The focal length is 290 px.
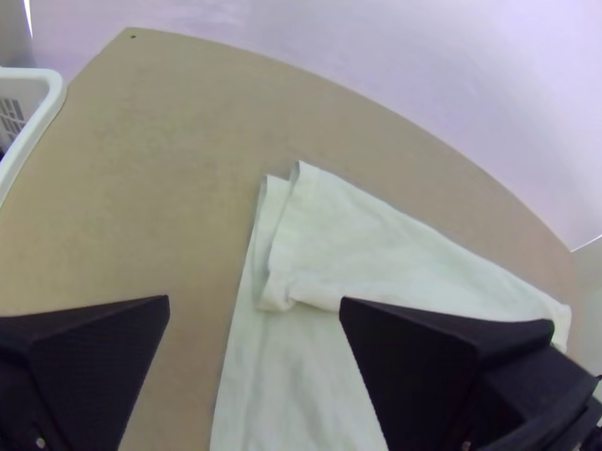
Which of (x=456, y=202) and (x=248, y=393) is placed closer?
(x=248, y=393)

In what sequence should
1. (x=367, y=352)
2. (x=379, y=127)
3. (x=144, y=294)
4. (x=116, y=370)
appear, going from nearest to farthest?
(x=116, y=370)
(x=367, y=352)
(x=144, y=294)
(x=379, y=127)

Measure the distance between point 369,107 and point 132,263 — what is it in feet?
1.08

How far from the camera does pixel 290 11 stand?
35.2cm

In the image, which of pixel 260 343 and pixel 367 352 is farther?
pixel 260 343

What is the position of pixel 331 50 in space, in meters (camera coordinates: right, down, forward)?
(0.060, -0.283, 0.408)

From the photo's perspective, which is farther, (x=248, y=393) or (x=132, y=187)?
(x=132, y=187)

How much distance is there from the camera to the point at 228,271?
200 mm

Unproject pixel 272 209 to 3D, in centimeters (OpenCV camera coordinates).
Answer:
(-2.3, -1.3, 23.3)

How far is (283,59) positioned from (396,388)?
0.49 metres

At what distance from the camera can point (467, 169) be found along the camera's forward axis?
40.6cm

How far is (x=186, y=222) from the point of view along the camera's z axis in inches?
7.93

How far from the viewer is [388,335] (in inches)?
3.11

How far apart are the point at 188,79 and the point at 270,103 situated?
9.2 cm

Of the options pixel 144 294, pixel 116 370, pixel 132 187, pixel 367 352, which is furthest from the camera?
pixel 132 187

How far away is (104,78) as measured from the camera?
0.22 meters

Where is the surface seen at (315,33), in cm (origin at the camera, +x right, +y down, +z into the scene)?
(3.5, -30.1, 38.4)

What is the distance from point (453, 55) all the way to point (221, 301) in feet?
1.60

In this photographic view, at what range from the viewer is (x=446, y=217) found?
12.92 inches

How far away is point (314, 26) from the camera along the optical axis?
37.2 centimetres

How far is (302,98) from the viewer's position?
30.8cm

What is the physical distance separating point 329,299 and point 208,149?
160 millimetres

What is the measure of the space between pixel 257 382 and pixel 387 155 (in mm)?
274
